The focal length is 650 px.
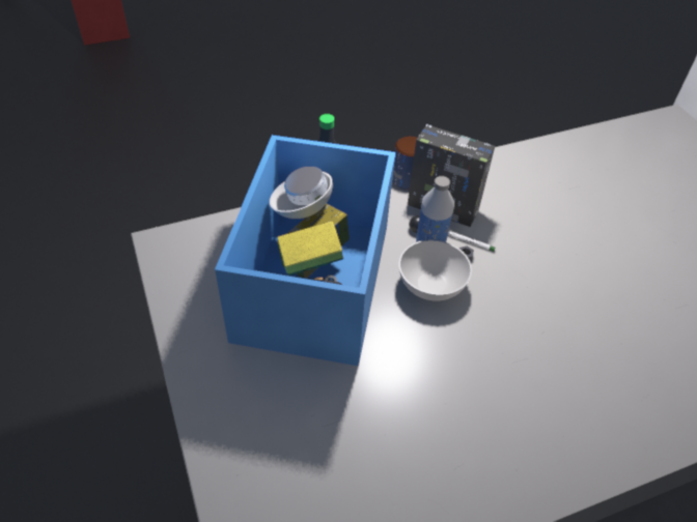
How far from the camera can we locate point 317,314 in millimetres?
1151

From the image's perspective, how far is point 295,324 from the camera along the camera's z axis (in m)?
1.19

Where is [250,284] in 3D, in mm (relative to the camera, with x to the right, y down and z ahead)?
(-169, 40, 1123)

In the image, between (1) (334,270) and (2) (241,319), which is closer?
(2) (241,319)

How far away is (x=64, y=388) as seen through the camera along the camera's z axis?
6.326 feet

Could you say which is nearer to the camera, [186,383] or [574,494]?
[574,494]

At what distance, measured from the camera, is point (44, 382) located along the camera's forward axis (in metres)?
1.94

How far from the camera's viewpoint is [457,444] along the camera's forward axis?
1.15 m

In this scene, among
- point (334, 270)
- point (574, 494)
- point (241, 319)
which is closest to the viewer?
point (574, 494)

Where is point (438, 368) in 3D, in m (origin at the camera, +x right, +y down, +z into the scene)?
(0.172, 0.206, 1.254)

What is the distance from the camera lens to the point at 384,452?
1135mm

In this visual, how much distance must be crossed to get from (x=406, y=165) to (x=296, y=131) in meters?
1.36

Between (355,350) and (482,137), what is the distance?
183.1 centimetres

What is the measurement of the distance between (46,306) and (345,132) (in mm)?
1381

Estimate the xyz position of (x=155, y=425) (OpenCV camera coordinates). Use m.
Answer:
(-0.554, 0.471, 1.861)

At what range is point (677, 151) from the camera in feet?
5.66

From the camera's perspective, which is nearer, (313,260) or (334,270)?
(313,260)

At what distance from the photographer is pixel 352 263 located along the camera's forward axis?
1420mm

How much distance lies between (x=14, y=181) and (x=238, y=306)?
1.78 m

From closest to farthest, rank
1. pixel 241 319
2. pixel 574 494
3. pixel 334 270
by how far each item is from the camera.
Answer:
pixel 574 494 < pixel 241 319 < pixel 334 270

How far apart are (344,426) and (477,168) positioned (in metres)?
0.61

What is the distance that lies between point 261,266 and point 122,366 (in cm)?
83.0

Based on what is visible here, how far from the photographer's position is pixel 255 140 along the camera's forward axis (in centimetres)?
274.3
